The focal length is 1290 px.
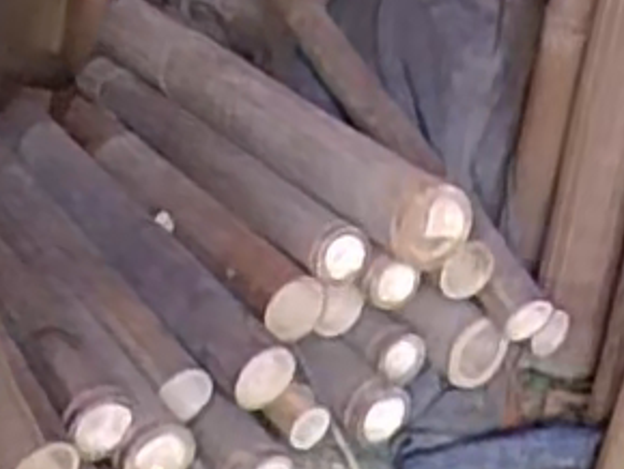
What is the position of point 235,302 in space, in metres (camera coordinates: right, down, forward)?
(-0.070, 0.061, 1.180)

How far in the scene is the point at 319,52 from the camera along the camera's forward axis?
1.460 meters

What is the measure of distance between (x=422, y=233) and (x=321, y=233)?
9.7 cm

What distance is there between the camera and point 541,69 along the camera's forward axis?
4.306ft

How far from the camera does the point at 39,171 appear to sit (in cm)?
136.2

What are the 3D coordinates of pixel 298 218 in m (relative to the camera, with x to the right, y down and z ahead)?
(-0.013, -0.015, 1.201)

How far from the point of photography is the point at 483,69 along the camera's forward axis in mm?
1385

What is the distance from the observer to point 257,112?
1274 mm

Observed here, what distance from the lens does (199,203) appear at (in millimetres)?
1284

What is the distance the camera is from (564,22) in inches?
49.63

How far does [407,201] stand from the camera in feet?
3.655

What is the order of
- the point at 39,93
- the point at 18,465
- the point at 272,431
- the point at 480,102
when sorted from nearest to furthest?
1. the point at 18,465
2. the point at 272,431
3. the point at 480,102
4. the point at 39,93

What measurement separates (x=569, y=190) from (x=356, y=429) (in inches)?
12.92

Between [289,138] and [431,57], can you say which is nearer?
[289,138]

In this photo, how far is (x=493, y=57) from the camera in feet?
4.520

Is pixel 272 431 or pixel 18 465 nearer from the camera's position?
pixel 18 465

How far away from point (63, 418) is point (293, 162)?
355mm

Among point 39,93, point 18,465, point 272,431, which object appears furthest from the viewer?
point 39,93

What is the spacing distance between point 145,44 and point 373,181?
0.430 metres

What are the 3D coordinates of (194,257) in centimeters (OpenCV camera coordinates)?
(-11.2, 2.1, 123.3)

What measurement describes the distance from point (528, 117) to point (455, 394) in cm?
30.7

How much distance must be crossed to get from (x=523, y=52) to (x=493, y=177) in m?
0.139

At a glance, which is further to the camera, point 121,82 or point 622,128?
point 121,82
